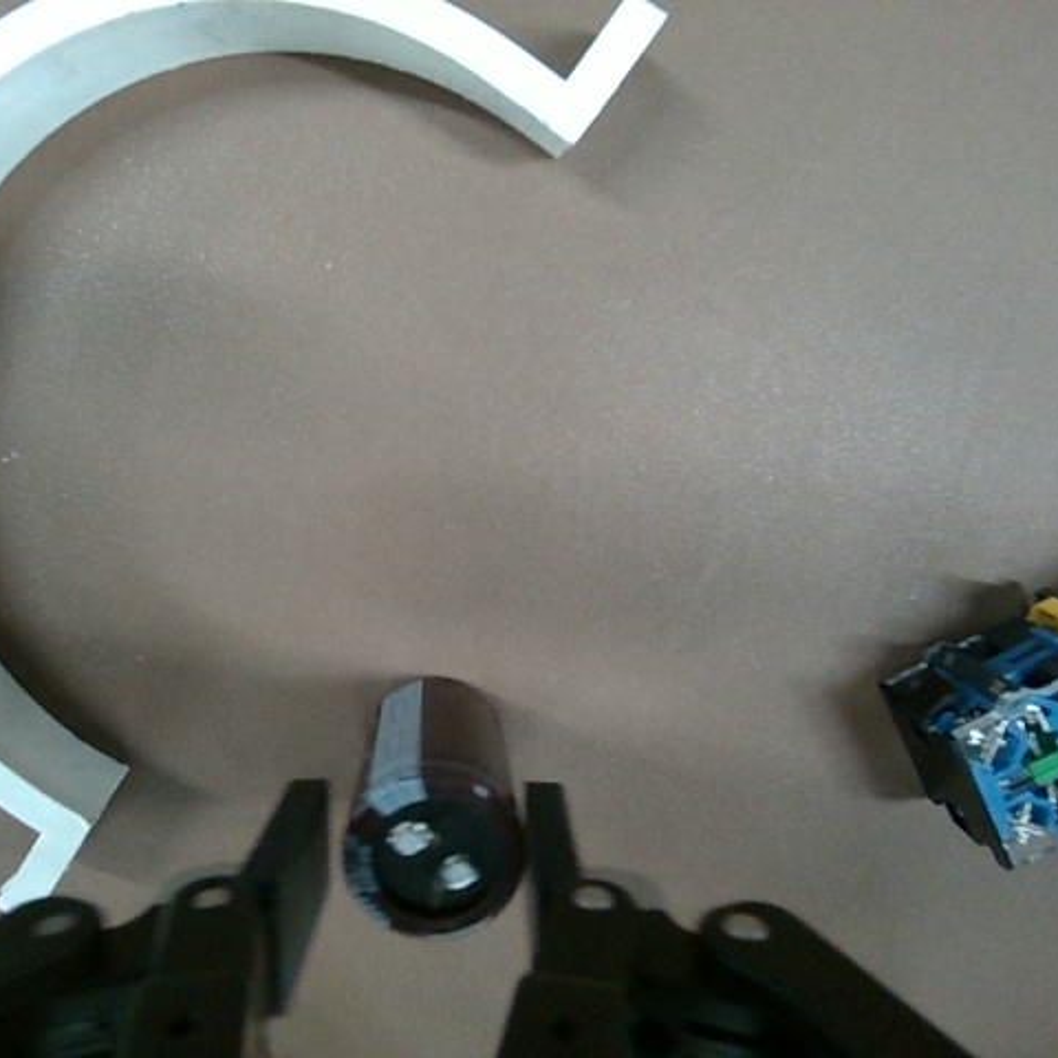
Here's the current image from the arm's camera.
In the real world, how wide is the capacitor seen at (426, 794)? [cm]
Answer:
2.6 cm
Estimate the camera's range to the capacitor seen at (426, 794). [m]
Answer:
0.133 m
